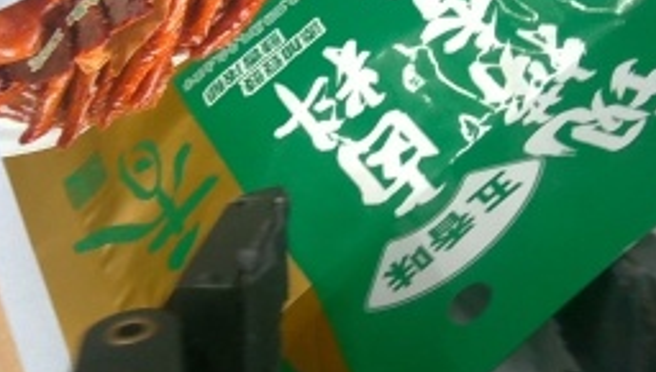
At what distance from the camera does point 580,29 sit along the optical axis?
119 mm

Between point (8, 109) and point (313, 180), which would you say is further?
point (8, 109)

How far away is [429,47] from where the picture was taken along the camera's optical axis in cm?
13.1

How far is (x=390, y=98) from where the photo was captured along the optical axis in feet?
0.423

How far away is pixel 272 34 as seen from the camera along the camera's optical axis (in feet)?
0.504

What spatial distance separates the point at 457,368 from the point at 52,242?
4.71 inches

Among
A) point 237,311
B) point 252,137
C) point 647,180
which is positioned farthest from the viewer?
point 252,137

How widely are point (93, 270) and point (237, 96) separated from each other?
0.059 metres

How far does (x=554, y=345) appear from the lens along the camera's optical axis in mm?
106

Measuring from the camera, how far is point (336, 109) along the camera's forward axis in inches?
5.27

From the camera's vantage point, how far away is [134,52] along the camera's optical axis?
0.584 feet

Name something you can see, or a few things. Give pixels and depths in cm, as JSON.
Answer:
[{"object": "pouch", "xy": [493, 147], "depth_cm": 11.6}]

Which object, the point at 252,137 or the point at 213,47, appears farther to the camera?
the point at 213,47

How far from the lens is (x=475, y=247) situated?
0.349 ft

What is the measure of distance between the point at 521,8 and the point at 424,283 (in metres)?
0.068

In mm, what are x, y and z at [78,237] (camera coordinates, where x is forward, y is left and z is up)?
(158, 68, -14)

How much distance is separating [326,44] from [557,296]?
91 millimetres

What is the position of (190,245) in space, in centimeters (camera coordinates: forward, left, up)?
(13.8, 3.3, -1.4)
